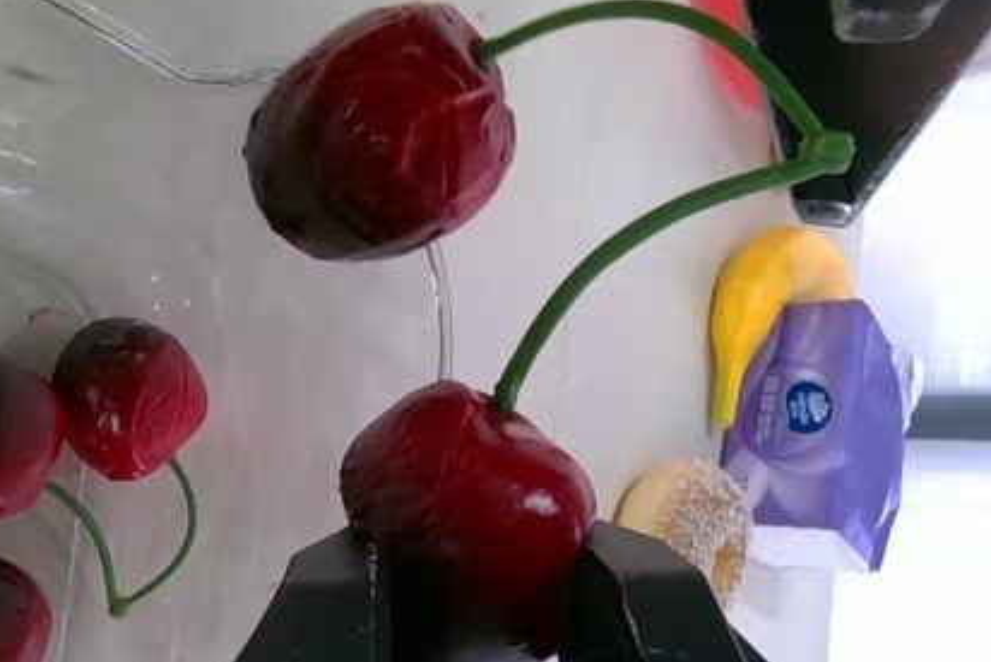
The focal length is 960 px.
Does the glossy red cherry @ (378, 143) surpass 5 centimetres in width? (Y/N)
N
